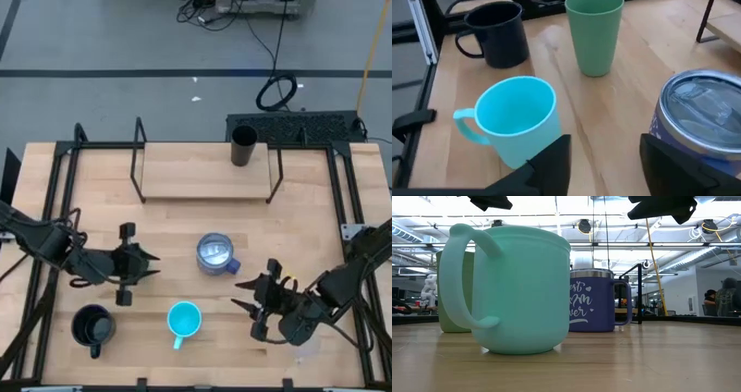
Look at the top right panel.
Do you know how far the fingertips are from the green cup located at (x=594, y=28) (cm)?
approximately 23.3 centimetres
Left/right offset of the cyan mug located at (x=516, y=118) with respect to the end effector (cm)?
left: 9.9 centimetres
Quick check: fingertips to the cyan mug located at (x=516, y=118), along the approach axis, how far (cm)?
approximately 16.7 centimetres
